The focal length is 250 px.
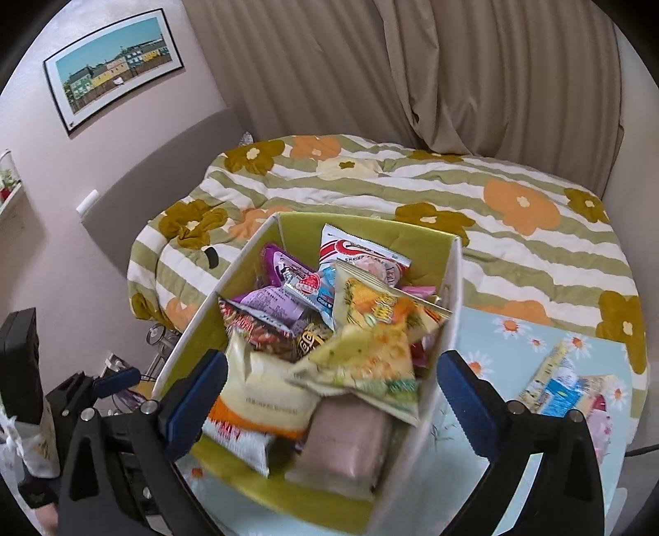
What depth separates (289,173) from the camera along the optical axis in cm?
95.3

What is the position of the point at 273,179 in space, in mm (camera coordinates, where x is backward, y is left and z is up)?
(-957, 223, 411)

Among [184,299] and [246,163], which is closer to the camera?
[184,299]

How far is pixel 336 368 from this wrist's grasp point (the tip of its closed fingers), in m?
0.041

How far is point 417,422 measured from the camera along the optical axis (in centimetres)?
14.8

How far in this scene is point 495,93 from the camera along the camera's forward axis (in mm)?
646

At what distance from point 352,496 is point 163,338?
3.919 ft

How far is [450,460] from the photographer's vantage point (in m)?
0.191

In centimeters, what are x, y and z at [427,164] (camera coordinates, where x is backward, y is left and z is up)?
(-81.3, -36.4, 42.7)

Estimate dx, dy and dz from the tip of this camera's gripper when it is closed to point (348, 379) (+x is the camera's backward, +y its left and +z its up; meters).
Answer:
(-0.031, -0.012, -0.030)

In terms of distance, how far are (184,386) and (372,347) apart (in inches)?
4.62

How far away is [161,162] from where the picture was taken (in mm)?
878

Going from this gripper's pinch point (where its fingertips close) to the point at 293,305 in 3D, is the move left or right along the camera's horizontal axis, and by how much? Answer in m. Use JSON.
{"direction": "left", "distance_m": 0.038}

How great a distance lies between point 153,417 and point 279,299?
0.206 meters

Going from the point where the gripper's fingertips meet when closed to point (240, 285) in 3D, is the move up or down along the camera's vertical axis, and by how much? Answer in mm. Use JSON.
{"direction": "up", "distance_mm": 30}

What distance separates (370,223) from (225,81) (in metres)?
1.375

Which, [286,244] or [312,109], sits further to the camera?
[312,109]

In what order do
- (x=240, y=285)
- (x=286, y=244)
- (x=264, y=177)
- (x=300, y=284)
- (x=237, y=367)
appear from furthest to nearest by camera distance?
(x=264, y=177) > (x=286, y=244) > (x=240, y=285) > (x=300, y=284) > (x=237, y=367)

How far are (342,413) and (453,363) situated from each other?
11.7 centimetres

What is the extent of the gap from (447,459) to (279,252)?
0.309m

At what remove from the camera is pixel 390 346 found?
16.0 centimetres

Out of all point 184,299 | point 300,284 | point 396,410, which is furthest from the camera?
point 184,299

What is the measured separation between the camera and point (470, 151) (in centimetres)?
87.0

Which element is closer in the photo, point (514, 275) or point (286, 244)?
point (286, 244)

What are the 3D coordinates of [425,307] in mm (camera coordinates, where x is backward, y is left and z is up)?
(-191, -78, -22)

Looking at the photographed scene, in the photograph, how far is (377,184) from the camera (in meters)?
0.812

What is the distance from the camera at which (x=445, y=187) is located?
722mm
